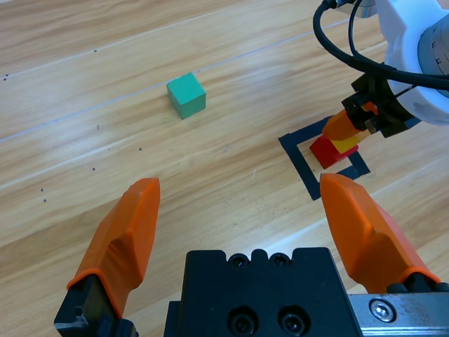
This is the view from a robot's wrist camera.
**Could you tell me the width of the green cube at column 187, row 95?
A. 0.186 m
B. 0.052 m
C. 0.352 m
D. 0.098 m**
B

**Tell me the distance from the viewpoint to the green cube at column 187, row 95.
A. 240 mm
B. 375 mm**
B

